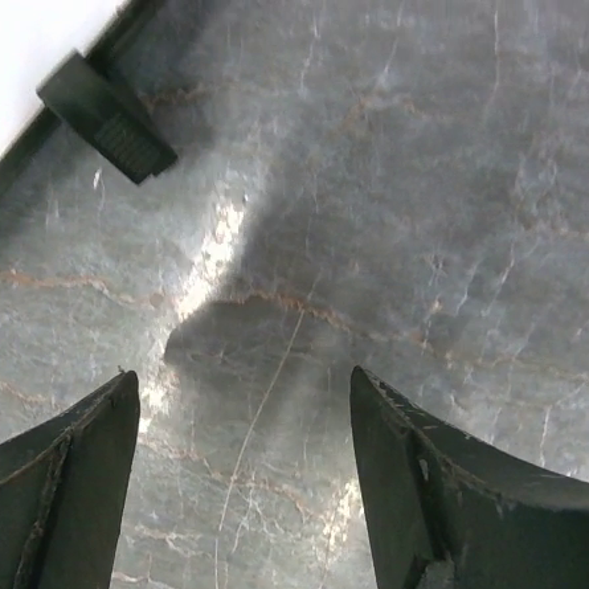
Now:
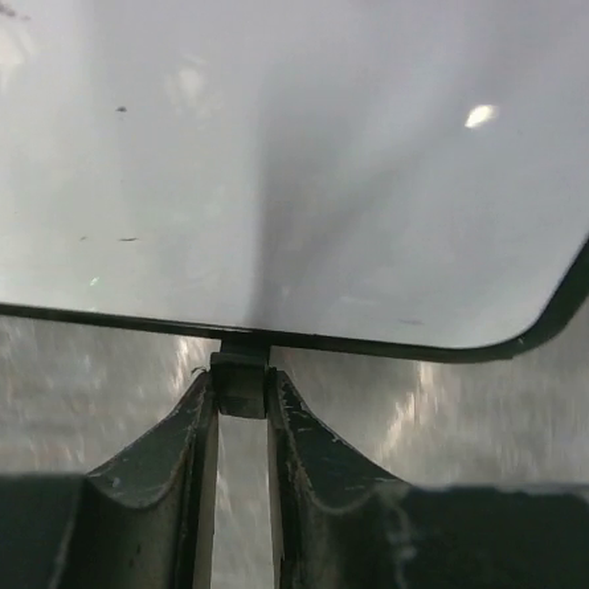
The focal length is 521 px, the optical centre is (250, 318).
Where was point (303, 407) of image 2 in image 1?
on the gripper
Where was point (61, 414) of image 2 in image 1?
hidden
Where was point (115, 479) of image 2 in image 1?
on the gripper
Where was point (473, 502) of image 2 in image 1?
on the gripper
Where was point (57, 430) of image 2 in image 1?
hidden
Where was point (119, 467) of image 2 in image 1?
on the gripper
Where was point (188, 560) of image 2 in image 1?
on the gripper
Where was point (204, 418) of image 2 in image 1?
on the gripper
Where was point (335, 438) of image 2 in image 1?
on the gripper
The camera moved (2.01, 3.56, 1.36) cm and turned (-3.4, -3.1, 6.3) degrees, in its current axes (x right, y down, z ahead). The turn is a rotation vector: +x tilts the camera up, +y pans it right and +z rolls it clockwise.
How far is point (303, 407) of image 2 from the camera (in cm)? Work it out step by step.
In image 1: it moves with the camera, so can't triangulate
Depth ≈ 12.6 cm
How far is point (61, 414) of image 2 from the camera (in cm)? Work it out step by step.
In image 1: hidden, so can't triangulate
Depth ≈ 18.3 cm
